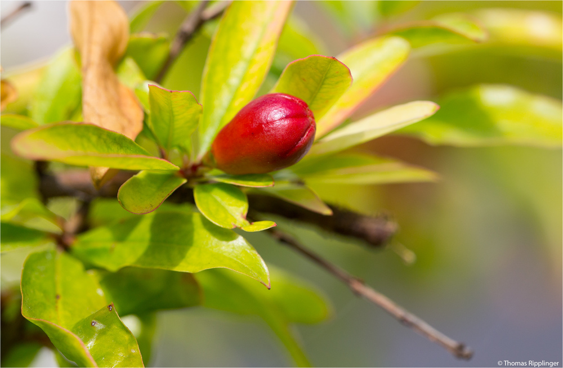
The range from the camera to the plant stem at (379, 299) is 10 cm.
The range from the camera to the red fruit at (265, 136) is 7 cm.
The range from the camera to the green leaf at (170, 245) is 8 cm.
The true length of the plant stem at (379, 299), not its pixel size, is 4 cm.
Side to side, the width of the red fruit at (265, 136) is about 1 cm.
